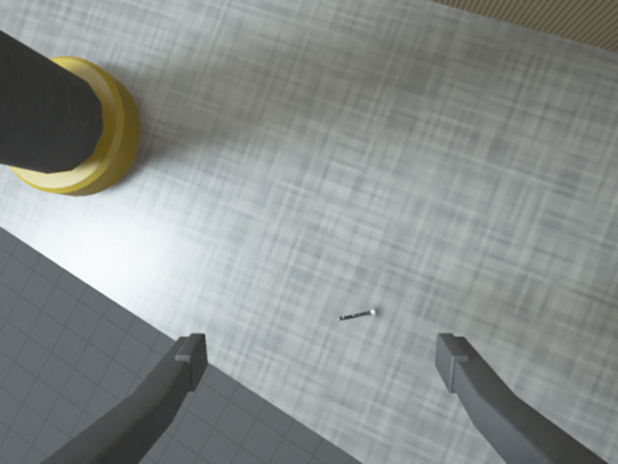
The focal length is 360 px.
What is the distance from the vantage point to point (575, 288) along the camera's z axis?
203 millimetres

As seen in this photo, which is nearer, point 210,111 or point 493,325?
point 493,325

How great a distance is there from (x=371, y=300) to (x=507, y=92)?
148 mm

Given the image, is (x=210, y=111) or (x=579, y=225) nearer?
(x=579, y=225)

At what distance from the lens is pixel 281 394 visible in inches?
8.77

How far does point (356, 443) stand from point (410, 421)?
0.116ft

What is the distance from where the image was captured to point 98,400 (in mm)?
239

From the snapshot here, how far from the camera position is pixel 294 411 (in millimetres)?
221

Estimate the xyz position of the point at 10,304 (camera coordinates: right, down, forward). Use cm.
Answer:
(-21.0, 5.1, 25.0)

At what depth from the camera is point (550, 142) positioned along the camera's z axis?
20.7cm

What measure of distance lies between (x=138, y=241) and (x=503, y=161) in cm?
23.6

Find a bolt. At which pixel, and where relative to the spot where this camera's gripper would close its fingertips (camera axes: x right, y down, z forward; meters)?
[357, 315], offset (0.026, 0.011, 0.094)

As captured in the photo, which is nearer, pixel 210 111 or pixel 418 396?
pixel 418 396

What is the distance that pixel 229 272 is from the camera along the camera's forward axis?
230mm

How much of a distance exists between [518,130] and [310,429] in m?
0.219

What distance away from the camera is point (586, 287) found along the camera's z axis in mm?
202

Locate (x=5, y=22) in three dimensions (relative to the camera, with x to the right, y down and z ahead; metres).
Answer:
(-0.221, -0.152, 0.259)

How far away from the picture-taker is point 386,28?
22.2cm
